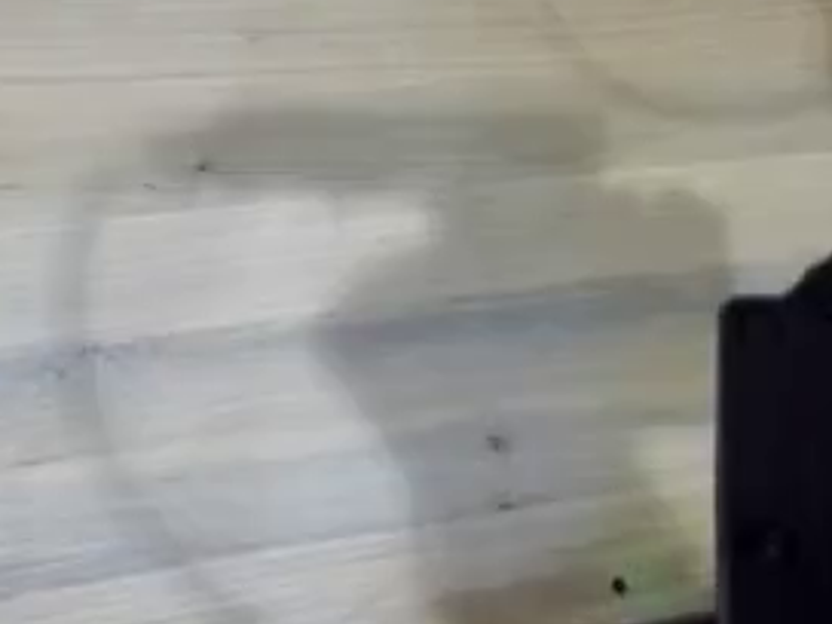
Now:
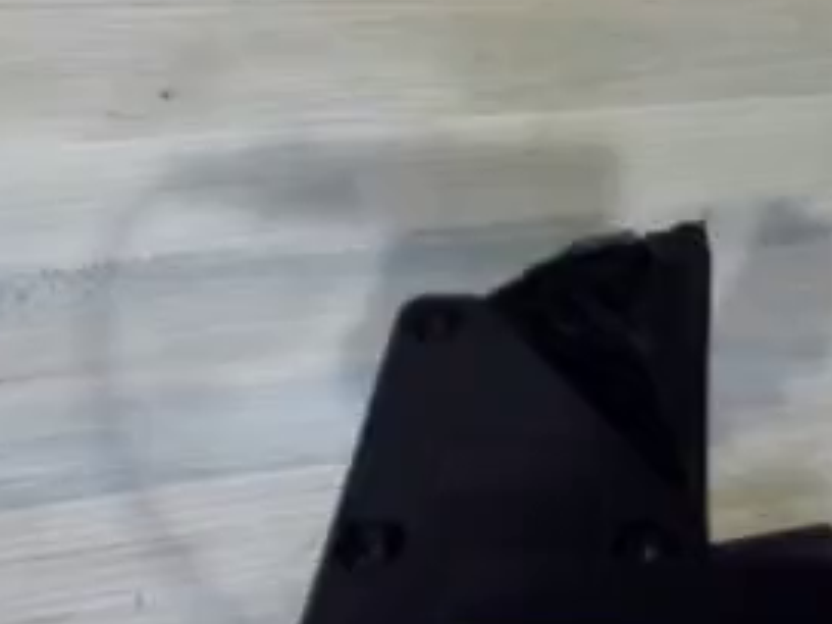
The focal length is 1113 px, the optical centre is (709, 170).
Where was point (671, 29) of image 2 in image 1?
[705, 86]
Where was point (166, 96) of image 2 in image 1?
[205, 167]
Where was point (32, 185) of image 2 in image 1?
[71, 261]
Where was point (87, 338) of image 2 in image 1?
[129, 413]
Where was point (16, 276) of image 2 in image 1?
[57, 354]
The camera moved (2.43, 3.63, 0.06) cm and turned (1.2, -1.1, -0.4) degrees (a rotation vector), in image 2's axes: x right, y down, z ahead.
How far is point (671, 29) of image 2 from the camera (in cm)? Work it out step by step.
Same point in image 1: (705, 86)
Lens distortion: small
With the camera's turn undone = (705, 86) rotated by (-1.2, 1.1, 0.4) degrees = (727, 109)
Shift in y = 109 - 29 = 80 px
Pixels from centre = 109 - 170 = -61 px
Depth = (focal length · move down - pixels from centre · move ahead) / shift = (1113 · 3.63 - (-61) · 0.06) / 80 = (4040.19 - (-3.66)) / 80 = 4043.85 / 80 = 50.5 cm
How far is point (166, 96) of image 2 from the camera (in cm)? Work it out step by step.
Same point in image 1: (205, 167)
Lens distortion: small
With the camera's turn undone = (205, 167) rotated by (-1.2, 1.1, 0.4) degrees = (230, 187)
Shift in y = 187 - 96 = 91 px
Pixels from centre = 187 - 170 = 17 px
Depth = (focal length · move down - pixels from centre · move ahead) / shift = (1113 · 3.63 - 17 · 0.06) / 91 = (4040.19 - 1.02) / 91 = 4039.17 / 91 = 44.4 cm
